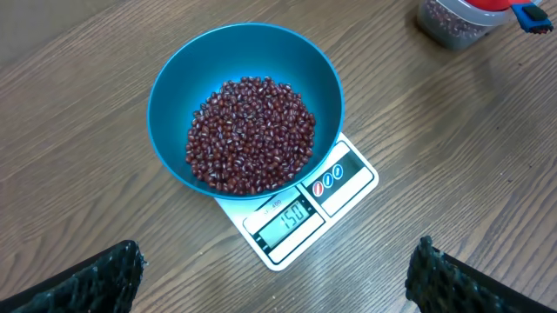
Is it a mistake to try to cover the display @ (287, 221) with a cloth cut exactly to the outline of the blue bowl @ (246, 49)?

no

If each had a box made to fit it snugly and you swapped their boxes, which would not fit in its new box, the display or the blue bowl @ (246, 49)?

the blue bowl

